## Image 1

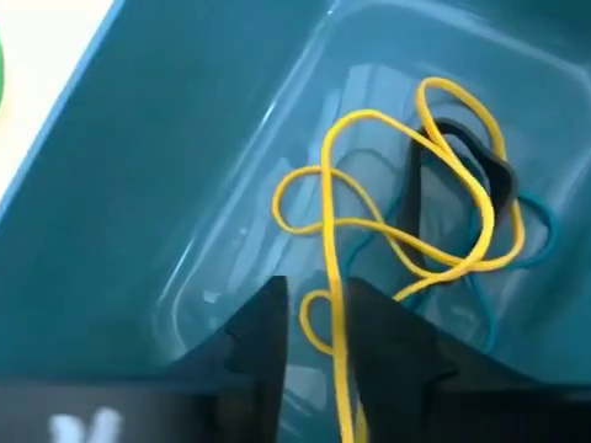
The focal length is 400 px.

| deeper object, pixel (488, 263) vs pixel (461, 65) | pixel (461, 65) |
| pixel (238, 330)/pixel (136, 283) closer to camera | pixel (238, 330) |
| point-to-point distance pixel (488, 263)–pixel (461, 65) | 7.6 cm |
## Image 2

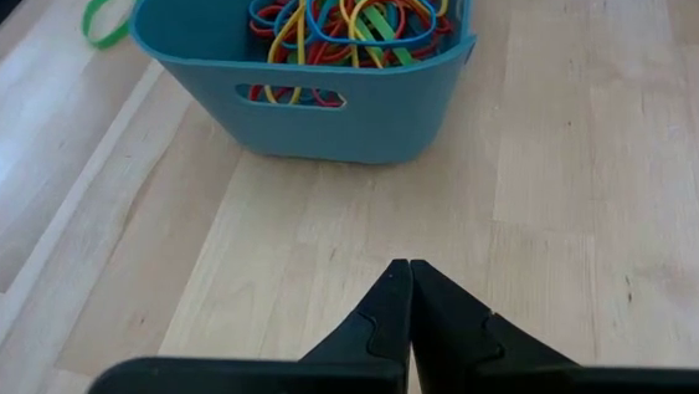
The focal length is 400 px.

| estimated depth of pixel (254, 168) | 22.8 cm |
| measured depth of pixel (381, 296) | 8.1 cm |
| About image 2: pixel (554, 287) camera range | 17.5 cm |
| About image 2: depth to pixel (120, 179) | 23.5 cm |
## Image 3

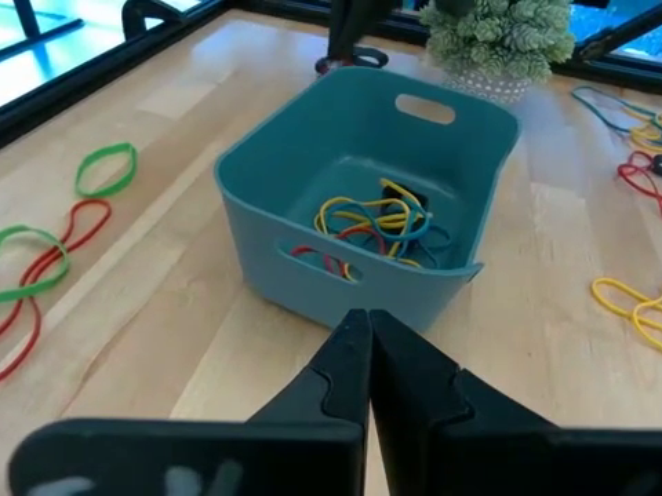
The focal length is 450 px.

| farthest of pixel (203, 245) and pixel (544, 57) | pixel (544, 57) |
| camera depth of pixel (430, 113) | 35.9 cm |
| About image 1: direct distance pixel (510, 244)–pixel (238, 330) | 10.6 cm |
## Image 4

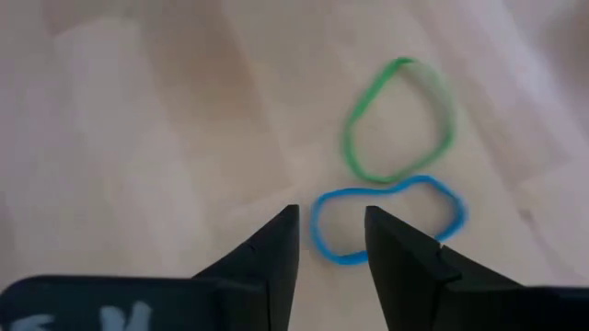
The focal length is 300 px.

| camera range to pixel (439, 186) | 14.2 cm |
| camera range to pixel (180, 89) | 15.8 cm |
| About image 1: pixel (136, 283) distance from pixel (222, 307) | 3.4 cm |
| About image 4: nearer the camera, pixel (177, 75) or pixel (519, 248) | pixel (519, 248) |
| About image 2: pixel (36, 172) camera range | 24.5 cm |
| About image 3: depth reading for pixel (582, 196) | 40.7 cm |
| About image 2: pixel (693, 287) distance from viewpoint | 16.8 cm |
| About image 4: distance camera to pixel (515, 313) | 4.0 cm |
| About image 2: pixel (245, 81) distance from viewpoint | 16.1 cm |
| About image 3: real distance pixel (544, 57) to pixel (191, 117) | 34.3 cm |
